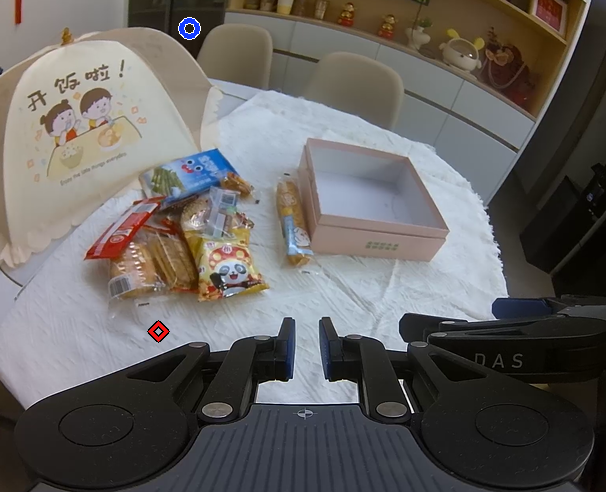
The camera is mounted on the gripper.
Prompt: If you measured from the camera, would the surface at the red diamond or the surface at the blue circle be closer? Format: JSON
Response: {"value": "surface at the red diamond"}

